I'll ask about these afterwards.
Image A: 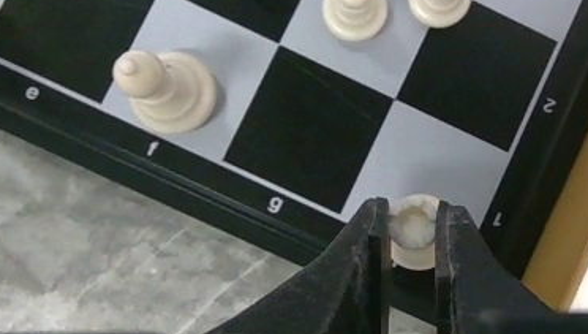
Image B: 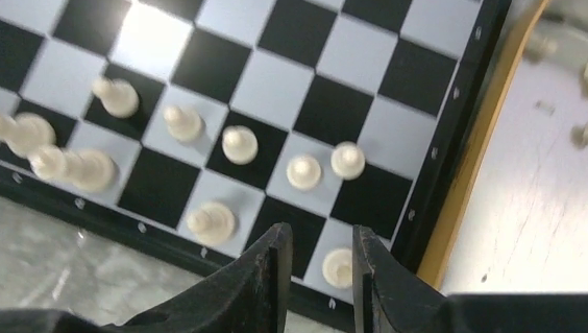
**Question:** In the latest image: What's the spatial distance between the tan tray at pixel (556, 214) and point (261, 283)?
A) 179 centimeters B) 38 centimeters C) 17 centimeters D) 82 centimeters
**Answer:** C) 17 centimeters

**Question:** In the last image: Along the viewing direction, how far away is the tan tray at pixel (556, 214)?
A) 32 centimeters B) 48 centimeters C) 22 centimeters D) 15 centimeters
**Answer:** C) 22 centimeters

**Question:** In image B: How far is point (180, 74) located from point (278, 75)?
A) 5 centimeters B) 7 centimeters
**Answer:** A) 5 centimeters

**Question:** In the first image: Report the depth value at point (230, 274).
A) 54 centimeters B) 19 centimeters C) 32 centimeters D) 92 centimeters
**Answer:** B) 19 centimeters

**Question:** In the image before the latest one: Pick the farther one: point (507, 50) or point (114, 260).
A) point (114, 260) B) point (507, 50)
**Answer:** A) point (114, 260)

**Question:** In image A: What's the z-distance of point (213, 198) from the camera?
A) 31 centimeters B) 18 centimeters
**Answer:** B) 18 centimeters

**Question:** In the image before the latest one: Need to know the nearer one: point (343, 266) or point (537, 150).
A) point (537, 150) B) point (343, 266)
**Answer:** B) point (343, 266)

